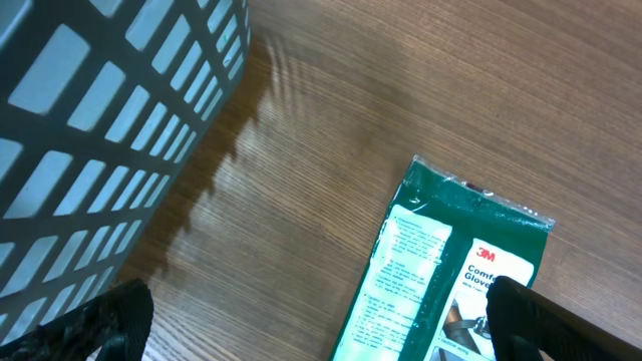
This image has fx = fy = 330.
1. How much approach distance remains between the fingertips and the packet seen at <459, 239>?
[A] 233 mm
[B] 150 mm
[B] 150 mm
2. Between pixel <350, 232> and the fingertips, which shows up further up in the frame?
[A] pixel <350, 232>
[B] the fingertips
[A] pixel <350, 232>
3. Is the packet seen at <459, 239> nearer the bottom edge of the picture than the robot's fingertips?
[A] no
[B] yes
[A] no
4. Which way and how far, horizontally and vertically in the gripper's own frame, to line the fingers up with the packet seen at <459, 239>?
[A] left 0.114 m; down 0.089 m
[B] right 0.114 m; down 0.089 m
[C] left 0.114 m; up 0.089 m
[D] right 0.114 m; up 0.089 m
[B] right 0.114 m; down 0.089 m
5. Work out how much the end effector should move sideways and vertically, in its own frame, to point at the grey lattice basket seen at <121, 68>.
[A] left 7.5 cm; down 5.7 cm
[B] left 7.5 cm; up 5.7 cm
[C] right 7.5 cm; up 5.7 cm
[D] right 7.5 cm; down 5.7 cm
[B] left 7.5 cm; up 5.7 cm
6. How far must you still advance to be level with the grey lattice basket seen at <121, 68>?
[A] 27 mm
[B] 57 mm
[B] 57 mm
